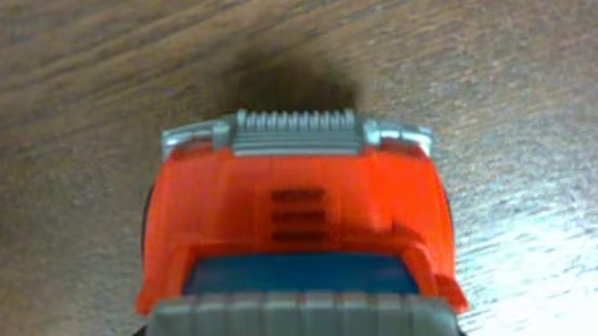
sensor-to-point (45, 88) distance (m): 0.11
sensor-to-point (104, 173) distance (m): 0.11
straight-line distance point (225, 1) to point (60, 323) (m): 0.10
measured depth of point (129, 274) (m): 0.12
